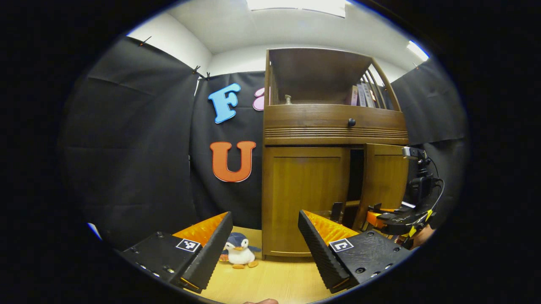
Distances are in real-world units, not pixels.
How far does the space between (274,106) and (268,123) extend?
68 millimetres

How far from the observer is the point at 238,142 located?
80.2 centimetres

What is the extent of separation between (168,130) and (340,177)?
2.692 feet

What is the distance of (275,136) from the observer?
386 millimetres

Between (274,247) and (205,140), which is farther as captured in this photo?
(205,140)

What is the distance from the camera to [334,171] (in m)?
0.365

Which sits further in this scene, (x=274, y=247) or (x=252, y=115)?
(x=252, y=115)

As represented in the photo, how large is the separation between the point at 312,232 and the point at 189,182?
816 millimetres

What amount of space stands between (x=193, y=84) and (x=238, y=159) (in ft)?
2.255

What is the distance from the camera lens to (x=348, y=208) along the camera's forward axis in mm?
354

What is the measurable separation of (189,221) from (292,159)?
78.9 centimetres

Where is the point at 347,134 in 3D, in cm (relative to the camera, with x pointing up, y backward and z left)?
(6.3, -35.0, -23.0)

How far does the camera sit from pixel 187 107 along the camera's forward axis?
2.290ft

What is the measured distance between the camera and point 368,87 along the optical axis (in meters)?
0.493

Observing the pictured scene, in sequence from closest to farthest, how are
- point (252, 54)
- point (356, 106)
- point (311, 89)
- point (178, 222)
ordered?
point (356, 106) < point (178, 222) < point (311, 89) < point (252, 54)

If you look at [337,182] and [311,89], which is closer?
[337,182]

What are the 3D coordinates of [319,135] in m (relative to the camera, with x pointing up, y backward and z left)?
(0.058, -0.365, -0.141)

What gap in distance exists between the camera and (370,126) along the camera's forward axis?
0.338 meters

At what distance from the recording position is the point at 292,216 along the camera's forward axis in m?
0.380

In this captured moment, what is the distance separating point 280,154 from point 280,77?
58.3 cm

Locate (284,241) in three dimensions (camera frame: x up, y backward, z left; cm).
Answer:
(-35.7, -38.4, -5.2)

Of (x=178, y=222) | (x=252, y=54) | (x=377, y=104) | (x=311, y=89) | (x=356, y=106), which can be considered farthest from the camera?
(x=252, y=54)

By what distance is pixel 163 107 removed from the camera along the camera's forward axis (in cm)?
51.8
